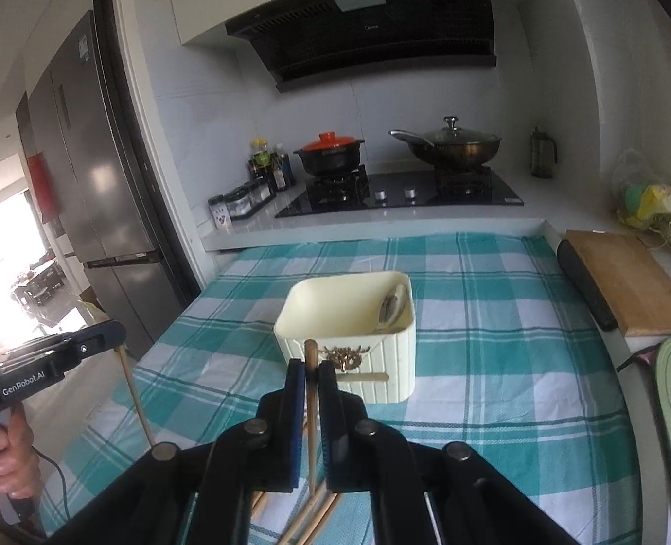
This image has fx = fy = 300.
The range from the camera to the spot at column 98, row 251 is 1079 millimetres.
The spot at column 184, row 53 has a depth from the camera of 760 millimetres.
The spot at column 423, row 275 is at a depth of 595 millimetres.
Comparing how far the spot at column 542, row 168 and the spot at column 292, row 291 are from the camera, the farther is the spot at column 542, row 168.
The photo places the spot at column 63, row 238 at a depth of 1705 millimetres.
